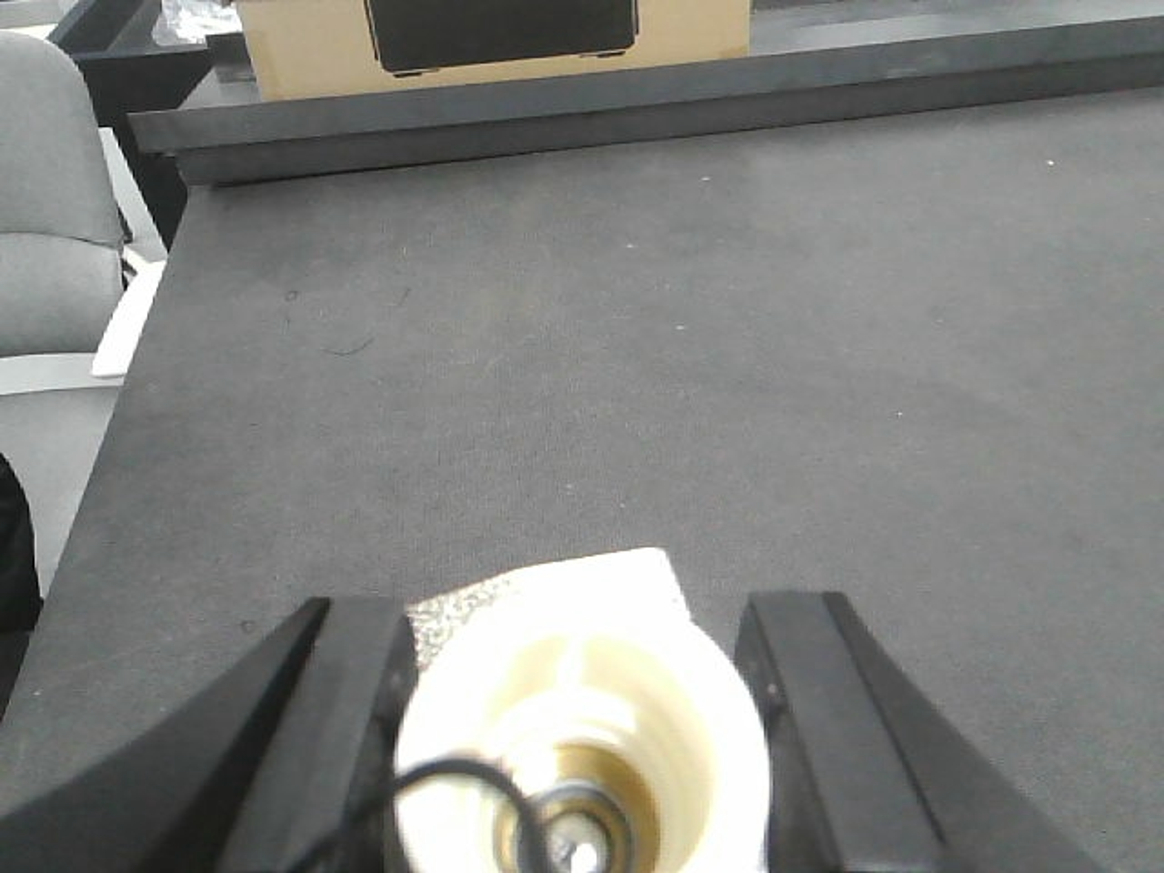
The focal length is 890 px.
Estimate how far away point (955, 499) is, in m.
0.559
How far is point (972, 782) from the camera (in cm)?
8.0
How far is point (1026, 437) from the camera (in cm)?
59.4
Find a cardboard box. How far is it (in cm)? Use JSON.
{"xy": [313, 46], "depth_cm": 82.1}
